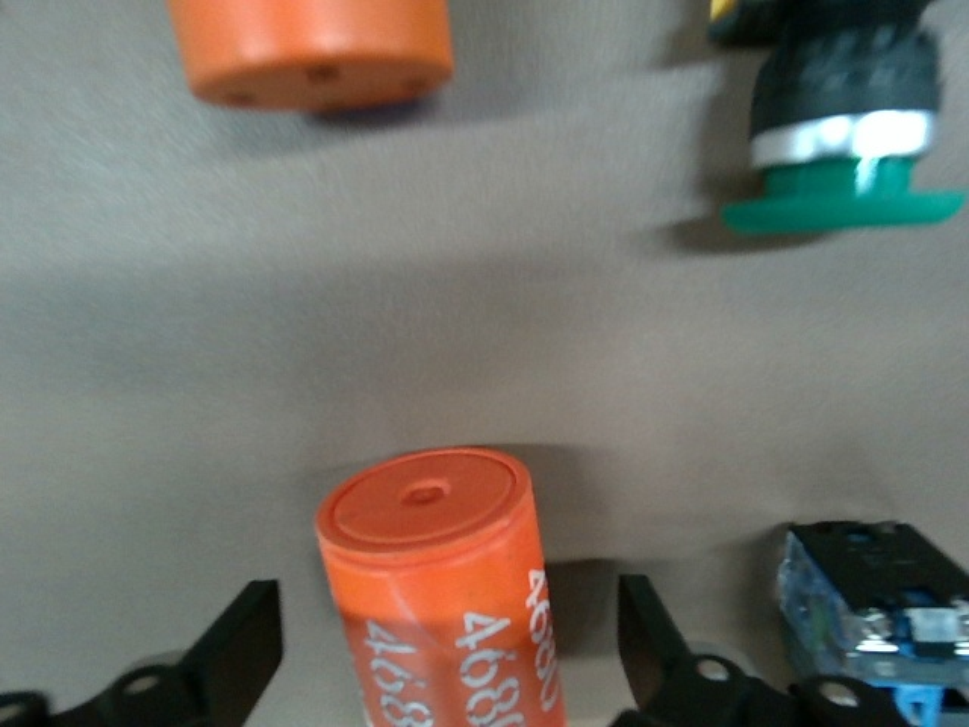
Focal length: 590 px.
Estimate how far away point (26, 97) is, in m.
0.126
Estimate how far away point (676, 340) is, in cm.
13.3
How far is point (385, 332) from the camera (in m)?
0.136
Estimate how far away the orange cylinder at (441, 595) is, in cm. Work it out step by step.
Actual size ≈ 4.1 cm
Endpoints: (340, 611), (547, 580)
Size in the image = √((547 - 340)² + (611 - 580)²) = 209 px
Depth = focal length × actual size / size in the image = 590 × 4.1 / 209 = 11.6 cm
